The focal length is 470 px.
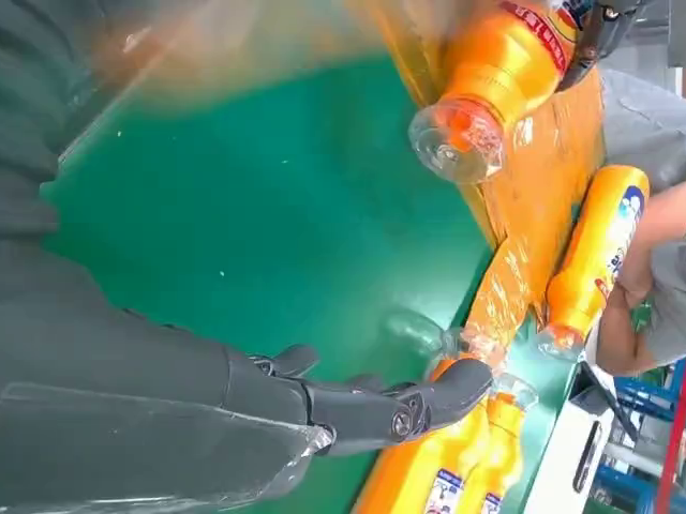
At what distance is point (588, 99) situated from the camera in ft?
2.104

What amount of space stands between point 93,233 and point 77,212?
1.1cm

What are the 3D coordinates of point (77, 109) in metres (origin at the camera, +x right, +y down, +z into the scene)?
(-0.102, -0.057, 0.186)

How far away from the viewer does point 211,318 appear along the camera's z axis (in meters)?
0.245

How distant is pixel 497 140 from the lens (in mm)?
292

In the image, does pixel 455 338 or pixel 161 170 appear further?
pixel 455 338

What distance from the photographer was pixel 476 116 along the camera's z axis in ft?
0.944

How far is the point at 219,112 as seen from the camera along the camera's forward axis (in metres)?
0.228

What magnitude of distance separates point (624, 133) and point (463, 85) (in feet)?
1.876

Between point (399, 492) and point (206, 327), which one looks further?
point (399, 492)

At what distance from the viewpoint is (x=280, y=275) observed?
27.3 centimetres

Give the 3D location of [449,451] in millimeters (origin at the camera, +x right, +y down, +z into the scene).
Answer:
(85, 155, 361)

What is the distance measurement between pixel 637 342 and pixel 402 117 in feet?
2.796

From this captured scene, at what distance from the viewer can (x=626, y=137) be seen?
726mm

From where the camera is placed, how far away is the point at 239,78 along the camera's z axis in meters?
0.233

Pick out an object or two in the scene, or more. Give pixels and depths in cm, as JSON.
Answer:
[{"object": "held bottle", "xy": [504, 64], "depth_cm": 30.5}]

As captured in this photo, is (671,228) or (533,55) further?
(671,228)

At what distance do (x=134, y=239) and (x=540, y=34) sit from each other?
282 mm
